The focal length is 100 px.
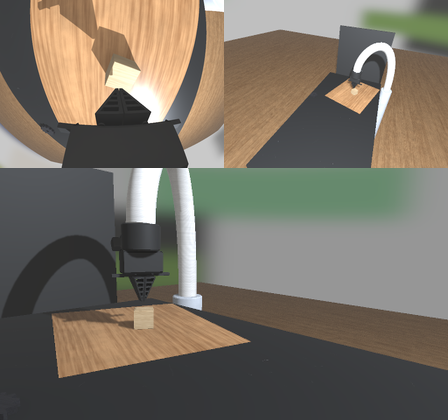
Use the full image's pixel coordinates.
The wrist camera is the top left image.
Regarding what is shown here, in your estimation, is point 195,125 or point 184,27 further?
point 195,125

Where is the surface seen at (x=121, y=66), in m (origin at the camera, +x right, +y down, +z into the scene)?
(0.012, -0.023, 0.127)

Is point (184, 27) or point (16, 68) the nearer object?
point (184, 27)

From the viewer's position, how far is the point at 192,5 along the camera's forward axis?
100 mm

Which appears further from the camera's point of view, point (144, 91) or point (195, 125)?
point (195, 125)

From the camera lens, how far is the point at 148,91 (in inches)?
7.81

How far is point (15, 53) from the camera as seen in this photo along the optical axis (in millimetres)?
139

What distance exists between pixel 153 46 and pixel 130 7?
0.07m

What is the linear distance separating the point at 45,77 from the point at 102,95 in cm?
12.3

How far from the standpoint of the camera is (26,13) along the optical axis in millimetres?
102

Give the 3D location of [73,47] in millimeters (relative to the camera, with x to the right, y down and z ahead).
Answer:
(-61, -59, 148)

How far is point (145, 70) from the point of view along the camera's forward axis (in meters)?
0.17

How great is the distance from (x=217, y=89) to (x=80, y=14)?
2.30 m

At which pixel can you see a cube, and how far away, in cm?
[121,73], 13.2 cm

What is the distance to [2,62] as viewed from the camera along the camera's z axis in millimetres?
145

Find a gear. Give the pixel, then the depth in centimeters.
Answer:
[48, 128], 26.6 centimeters

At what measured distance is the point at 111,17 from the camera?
12.5cm

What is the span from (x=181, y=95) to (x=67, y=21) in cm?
28.4

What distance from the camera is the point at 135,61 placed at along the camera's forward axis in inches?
6.46
